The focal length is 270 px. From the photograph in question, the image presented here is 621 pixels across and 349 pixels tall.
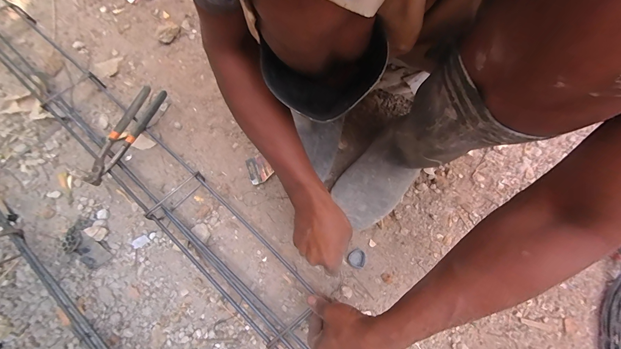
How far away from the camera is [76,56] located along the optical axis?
65.5cm

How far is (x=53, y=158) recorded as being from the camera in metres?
0.58

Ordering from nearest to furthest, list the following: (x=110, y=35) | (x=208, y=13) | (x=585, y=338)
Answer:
(x=208, y=13), (x=585, y=338), (x=110, y=35)

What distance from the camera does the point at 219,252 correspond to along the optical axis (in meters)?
0.52

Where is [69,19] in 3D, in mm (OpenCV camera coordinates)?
(-609, -392, 690)

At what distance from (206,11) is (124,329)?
530mm

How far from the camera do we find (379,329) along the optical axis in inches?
12.25

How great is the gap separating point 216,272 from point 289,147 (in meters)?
0.30

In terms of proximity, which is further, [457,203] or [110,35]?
[110,35]

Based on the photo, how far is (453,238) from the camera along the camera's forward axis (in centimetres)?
51.8

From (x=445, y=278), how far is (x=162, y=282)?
48.1 centimetres

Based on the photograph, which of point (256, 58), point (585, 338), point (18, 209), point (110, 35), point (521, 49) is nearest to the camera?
point (521, 49)

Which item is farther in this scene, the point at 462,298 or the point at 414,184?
the point at 414,184

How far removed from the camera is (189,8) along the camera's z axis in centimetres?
66.7

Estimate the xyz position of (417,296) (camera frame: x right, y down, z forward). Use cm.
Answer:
(12.0, 13.7, 30.5)

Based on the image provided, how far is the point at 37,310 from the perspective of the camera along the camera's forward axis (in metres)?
0.48

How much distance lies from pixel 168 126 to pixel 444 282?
0.59m

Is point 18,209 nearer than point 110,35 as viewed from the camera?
Yes

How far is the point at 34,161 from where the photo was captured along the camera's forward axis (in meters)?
0.58

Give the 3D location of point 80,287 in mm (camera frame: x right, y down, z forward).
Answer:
(-416, 205, 493)

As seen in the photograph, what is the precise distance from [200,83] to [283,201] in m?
0.34

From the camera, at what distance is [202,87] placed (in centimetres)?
62.4

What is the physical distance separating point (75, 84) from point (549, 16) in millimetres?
845
